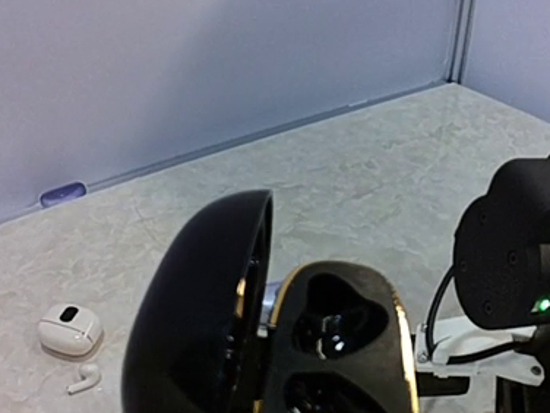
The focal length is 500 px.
[request] Estimate the distance that separates the white earbud @ (87, 381) and the black charging case @ (332, 402). A rough figure will do.
[reply] I get 35 cm.
[request] Is the separation between the spot at (239, 119) and the camera under 60 cm?
[reply] no
[request] How far back from the lens is the white earbud @ (87, 381)? A rough figure will do.
[reply] About 36 cm.
[request] depth from camera for the spot at (400, 134)
A rough figure will do.
[reply] Approximately 73 cm.
[request] The spot at (185, 277) and the spot at (438, 78): how much farther off is the second one? A rough figure will do.
[reply] By about 89 cm.
[request] What distance is there between the spot at (438, 78) and the small white case @ (70, 331)? A rough figure will do.
[reply] Best guess: 85 cm.
